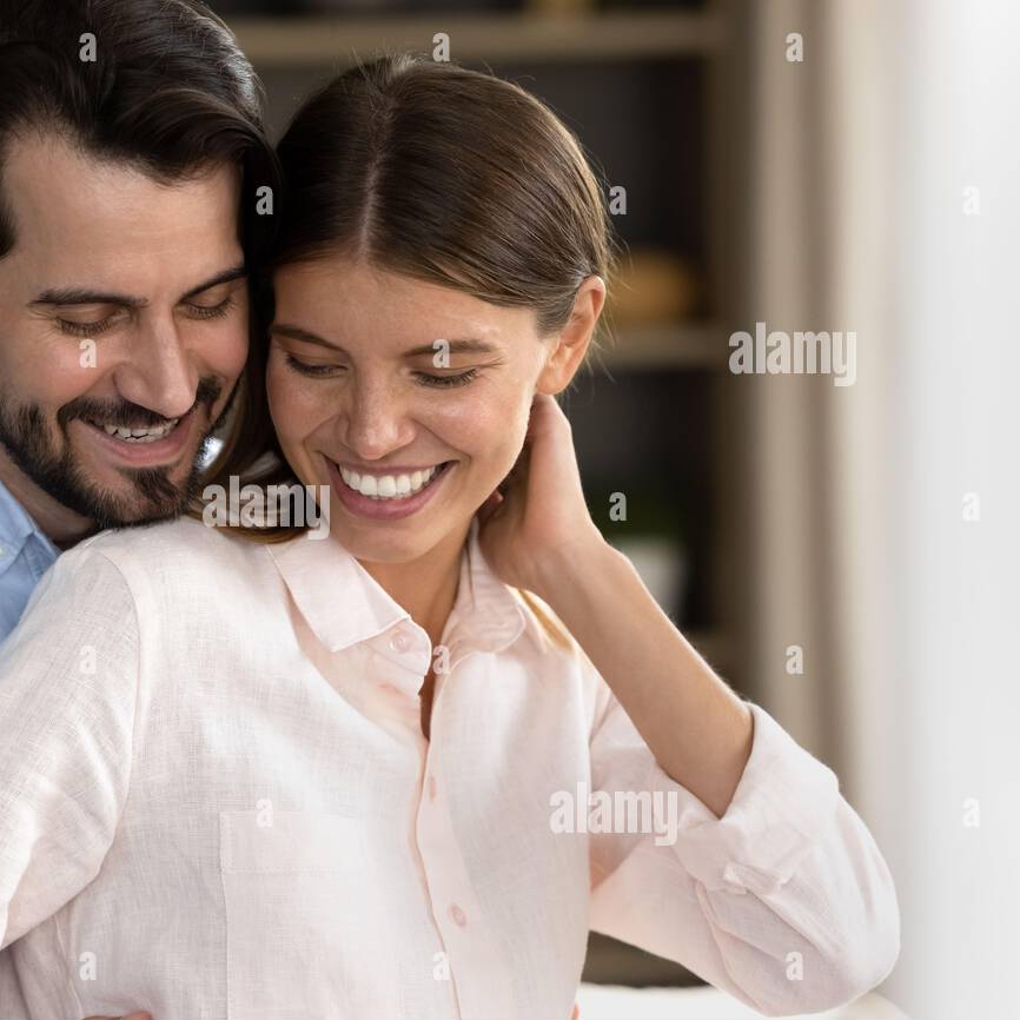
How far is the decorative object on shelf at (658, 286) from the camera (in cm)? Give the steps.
Edge pixels: (609, 291), (698, 291)
True size ≈ 17.3 cm
Apparent size = 698 - 609 = 89 px
Focal length ≈ 1650 px
Distance = focal length * true size / apparent size = 1650 * 17.3 / 89 = 320.7 cm
